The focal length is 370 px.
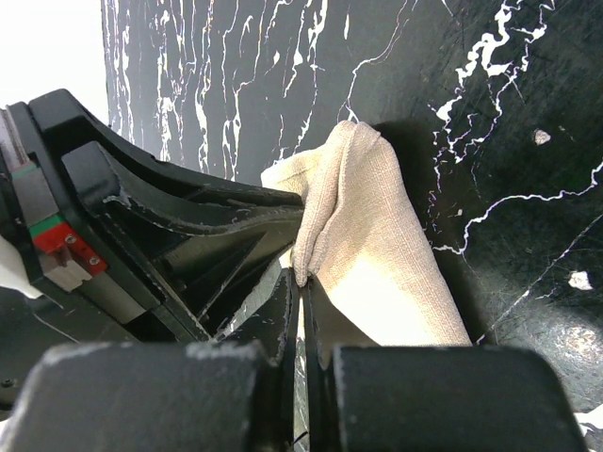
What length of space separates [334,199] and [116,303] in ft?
0.30

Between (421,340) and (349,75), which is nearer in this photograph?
(421,340)

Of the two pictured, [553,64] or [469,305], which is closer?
[553,64]

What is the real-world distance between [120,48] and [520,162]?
49.6 cm

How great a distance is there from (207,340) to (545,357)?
0.435ft

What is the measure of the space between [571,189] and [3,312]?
17.3 centimetres

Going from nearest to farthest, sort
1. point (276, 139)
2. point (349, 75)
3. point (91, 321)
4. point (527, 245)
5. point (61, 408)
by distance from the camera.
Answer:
1. point (61, 408)
2. point (91, 321)
3. point (527, 245)
4. point (349, 75)
5. point (276, 139)

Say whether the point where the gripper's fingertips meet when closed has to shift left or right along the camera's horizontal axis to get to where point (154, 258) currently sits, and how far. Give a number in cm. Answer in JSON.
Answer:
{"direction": "left", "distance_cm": 4.8}

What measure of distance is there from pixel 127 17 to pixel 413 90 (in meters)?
0.40

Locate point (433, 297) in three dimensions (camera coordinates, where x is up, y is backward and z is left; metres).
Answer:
(-0.028, -0.154, -0.054)

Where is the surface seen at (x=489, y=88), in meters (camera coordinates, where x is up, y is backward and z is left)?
(0.050, -0.129, -0.065)

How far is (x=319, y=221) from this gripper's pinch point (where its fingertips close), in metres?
0.03

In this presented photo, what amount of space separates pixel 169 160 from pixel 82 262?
1.082ft

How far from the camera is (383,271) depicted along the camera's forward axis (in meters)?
0.16

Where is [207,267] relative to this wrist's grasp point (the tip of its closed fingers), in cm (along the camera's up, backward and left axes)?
(0.4, 0.0, 3.8)

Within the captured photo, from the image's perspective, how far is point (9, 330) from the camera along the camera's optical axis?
103 mm

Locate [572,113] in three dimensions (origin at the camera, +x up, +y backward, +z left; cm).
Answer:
(3.6, -11.2, -8.2)

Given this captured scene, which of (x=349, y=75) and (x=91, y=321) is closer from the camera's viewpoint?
(x=91, y=321)

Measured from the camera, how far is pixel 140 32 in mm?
389

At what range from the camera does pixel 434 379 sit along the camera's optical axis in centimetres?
3.2

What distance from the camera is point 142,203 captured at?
102 mm

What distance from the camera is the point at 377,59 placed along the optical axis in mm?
164

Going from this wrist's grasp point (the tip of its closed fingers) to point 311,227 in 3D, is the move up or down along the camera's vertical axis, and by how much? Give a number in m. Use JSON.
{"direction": "up", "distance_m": 0.020}

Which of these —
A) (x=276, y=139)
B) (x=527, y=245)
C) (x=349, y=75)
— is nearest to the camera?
(x=527, y=245)

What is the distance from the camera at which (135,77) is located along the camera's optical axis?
1.431ft

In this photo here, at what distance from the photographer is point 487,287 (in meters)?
0.15

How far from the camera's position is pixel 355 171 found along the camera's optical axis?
0.16 m
